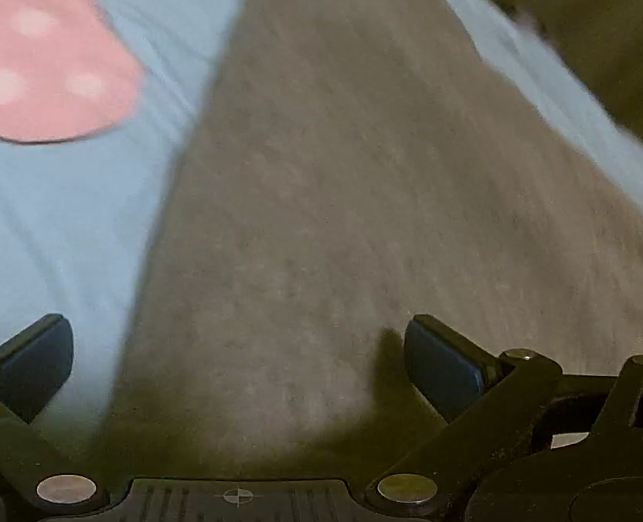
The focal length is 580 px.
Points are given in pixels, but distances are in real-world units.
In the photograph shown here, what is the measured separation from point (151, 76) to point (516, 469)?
0.658 feet

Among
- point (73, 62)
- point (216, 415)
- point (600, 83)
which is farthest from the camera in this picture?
point (600, 83)

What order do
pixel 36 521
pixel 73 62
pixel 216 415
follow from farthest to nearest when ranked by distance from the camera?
1. pixel 73 62
2. pixel 216 415
3. pixel 36 521

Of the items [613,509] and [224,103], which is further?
[224,103]

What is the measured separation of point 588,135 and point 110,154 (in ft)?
1.715

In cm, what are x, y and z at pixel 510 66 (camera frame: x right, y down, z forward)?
(17.9, -17.3, 49.2)

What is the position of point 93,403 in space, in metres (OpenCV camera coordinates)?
(-0.063, 0.042, 0.151)

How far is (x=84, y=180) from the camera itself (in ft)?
0.592

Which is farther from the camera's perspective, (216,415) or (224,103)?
(224,103)

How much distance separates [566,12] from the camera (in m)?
1.207

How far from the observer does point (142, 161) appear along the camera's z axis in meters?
0.199

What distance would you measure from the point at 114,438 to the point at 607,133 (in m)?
0.638

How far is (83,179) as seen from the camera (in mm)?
180

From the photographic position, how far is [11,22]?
0.178 meters

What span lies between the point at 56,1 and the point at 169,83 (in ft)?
0.192

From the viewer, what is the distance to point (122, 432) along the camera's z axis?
0.488ft

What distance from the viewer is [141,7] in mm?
225

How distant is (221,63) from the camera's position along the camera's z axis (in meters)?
0.235

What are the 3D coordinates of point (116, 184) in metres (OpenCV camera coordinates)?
(-0.070, -0.026, 0.189)

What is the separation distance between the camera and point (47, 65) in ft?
0.604

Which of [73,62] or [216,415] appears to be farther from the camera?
[73,62]

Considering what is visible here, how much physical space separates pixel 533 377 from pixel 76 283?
133 mm

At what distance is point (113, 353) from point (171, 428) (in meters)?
0.030
